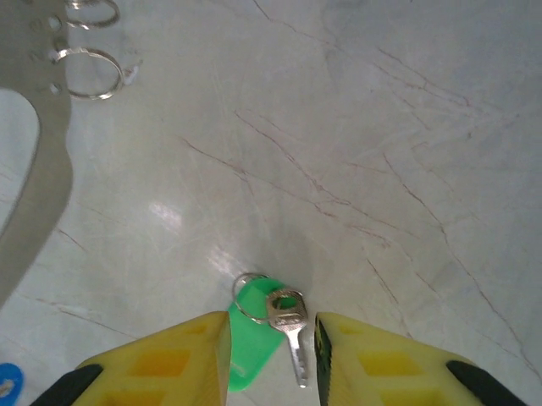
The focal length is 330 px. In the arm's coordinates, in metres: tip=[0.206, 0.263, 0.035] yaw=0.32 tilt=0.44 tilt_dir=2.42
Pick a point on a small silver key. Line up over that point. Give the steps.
Small silver key: pixel (289, 320)
Spot straight below the gripper: (284, 305)
Gap right in the picture ≈ 0.002 m
Gap up in the picture ≈ -0.005 m
Picture right, in the arm's axes = (cos(yaw), sin(yaw)) = (cos(0.32), sin(0.32)) = (0.949, 0.315)
Picture up, in the arm's axes = (-sin(yaw), cos(yaw)) = (-0.315, 0.949)
Move = gap right × picture right + gap up × picture up = 0.002 × (0.949, 0.315) + (-0.005) × (-0.315, 0.949) = (0.003, -0.004) m
Goal = tip + move = (0.206, 0.263) + (0.003, -0.004) = (0.209, 0.259) m
Length of the move = √(0.003² + (-0.004)²) = 0.005 m
Lined up already (within 0.02 m)? 0.005 < 0.02, so yes
